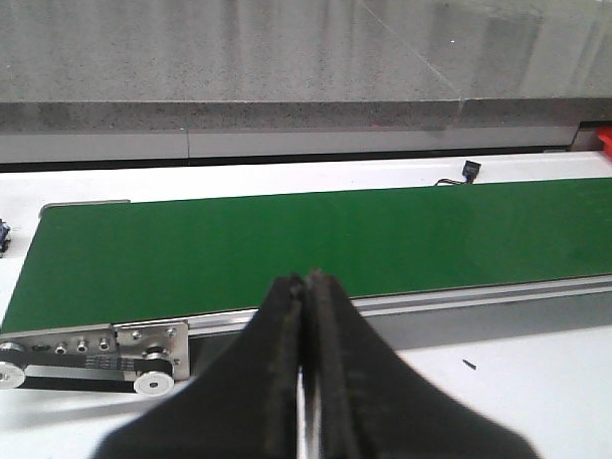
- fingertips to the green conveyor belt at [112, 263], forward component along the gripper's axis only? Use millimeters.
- approx. 270 mm
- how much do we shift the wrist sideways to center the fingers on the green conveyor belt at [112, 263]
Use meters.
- left 0.154 m
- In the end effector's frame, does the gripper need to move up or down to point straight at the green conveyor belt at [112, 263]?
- down
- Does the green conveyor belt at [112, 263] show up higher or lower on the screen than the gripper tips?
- higher
